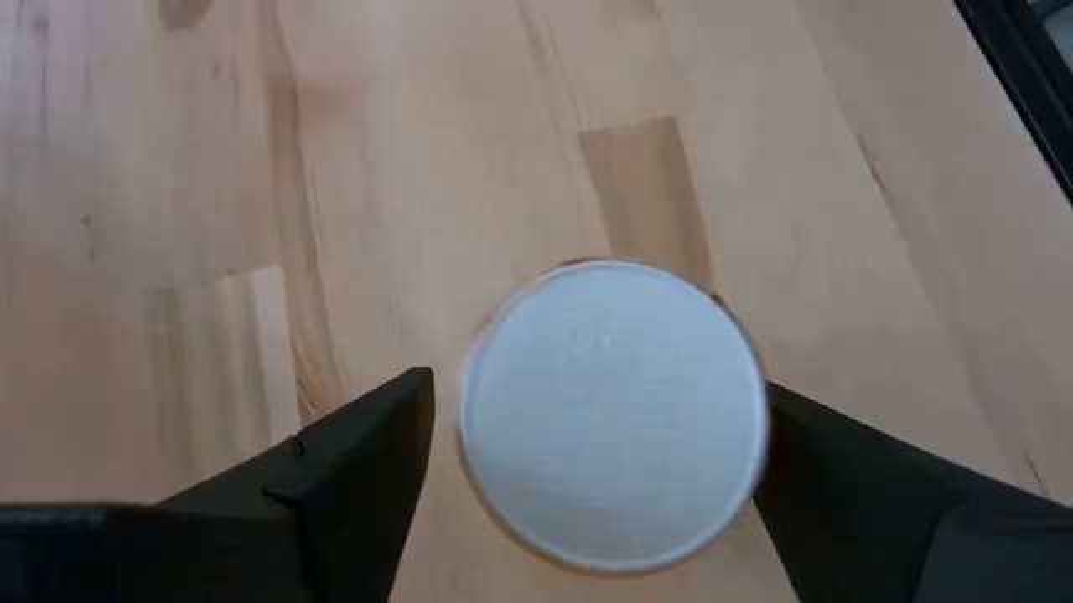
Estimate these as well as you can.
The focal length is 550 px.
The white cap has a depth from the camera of eight centimetres.
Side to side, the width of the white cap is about four centimetres.
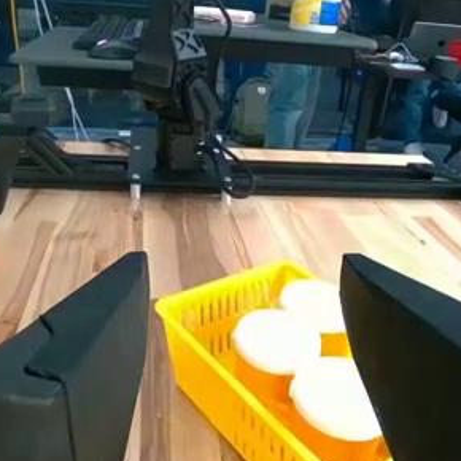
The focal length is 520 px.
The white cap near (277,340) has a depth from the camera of twenty-seven centimetres.
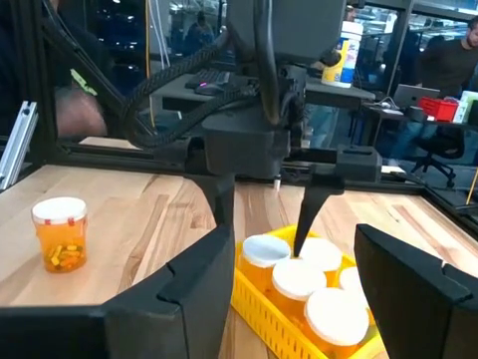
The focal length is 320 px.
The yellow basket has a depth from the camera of twenty-five centimetres.
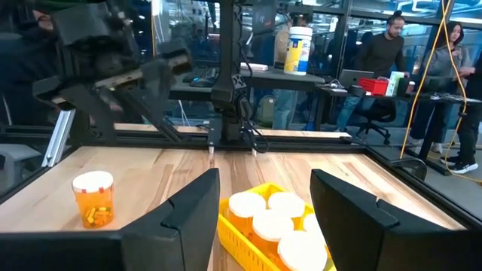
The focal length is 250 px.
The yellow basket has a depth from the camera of twenty-six centimetres.
